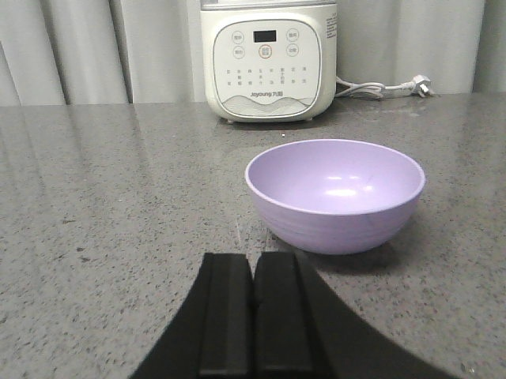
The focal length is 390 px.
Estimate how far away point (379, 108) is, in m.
0.645
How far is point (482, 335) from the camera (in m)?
0.225
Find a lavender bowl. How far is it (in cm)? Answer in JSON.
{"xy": [330, 197], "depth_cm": 35.1}
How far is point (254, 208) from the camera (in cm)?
37.0
